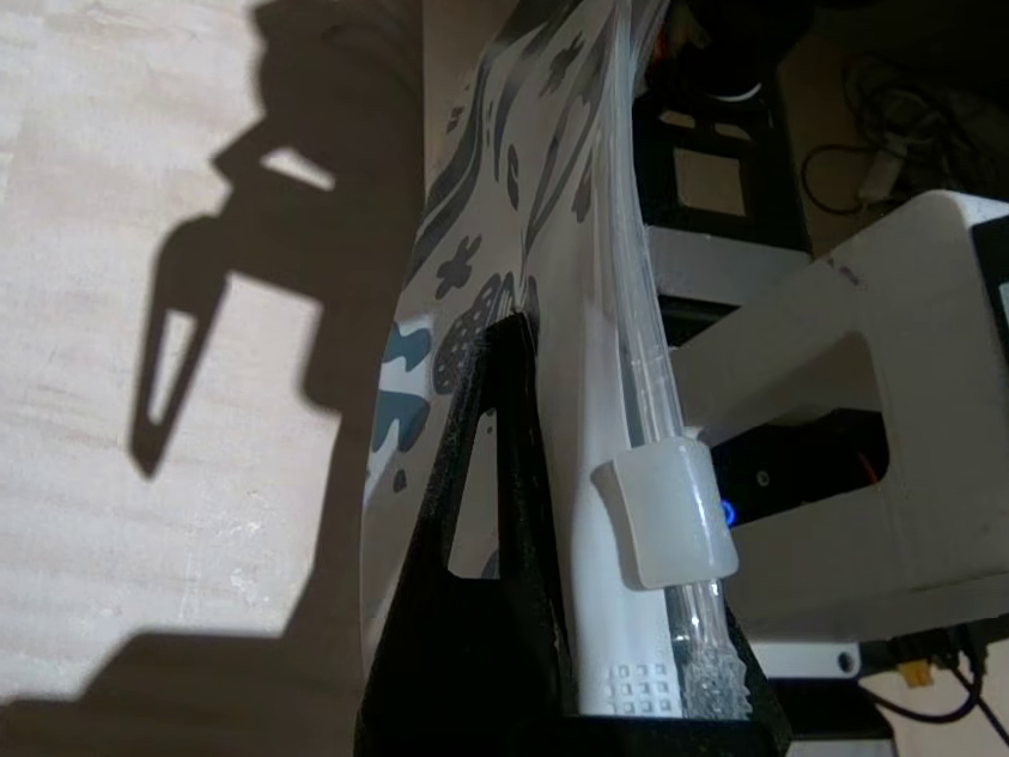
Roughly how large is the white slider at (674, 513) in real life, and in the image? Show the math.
True size ≈ 1.2 cm
Edges: (659, 441), (690, 582)
Size in the image = √((690 − 659)² + (582 − 441)²) = 144 px
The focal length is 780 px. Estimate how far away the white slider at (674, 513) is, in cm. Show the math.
Depth = focal length × true size ÷ size in the image = 780 × 1.2 ÷ 144 = 6.5 cm
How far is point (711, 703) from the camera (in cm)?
6.6
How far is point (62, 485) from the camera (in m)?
0.197
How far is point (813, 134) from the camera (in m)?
1.459
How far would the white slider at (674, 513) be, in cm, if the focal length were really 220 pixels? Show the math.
Depth = focal length × true size ÷ size in the image = 220 × 1.2 ÷ 144 = 1.8 cm
